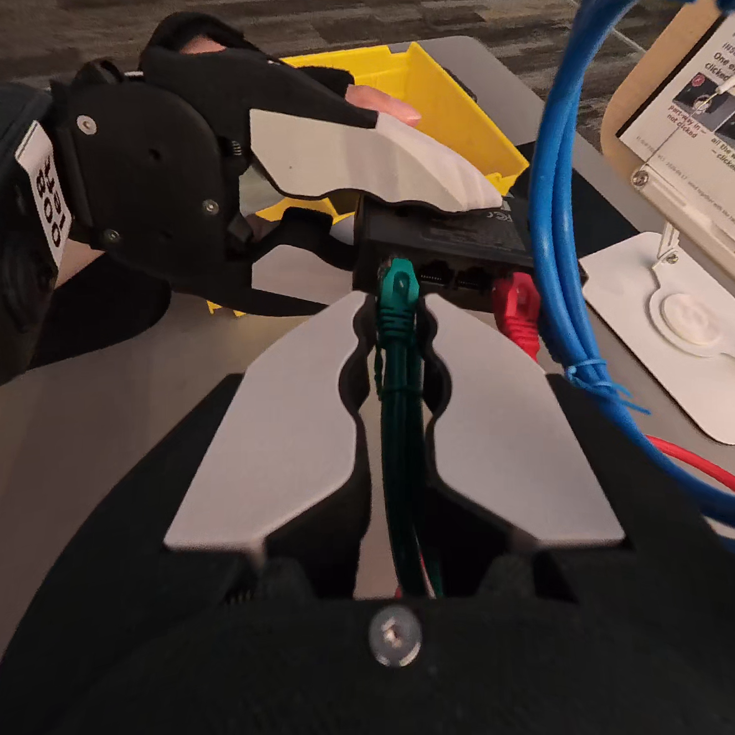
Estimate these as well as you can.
(1) Would you say the spot at 457,99 is behind the spot at 328,355, depth-wise, from the camera's view? Reply YES or NO.
Solution: YES.
(2) Which is nearest the camera out of the spot at 664,417 and the spot at 642,151?
Solution: The spot at 642,151.
(3) What is the distance between the camera and the spot at 720,31? Roughly is fine. Spell it out.
Solution: Twenty-eight centimetres.
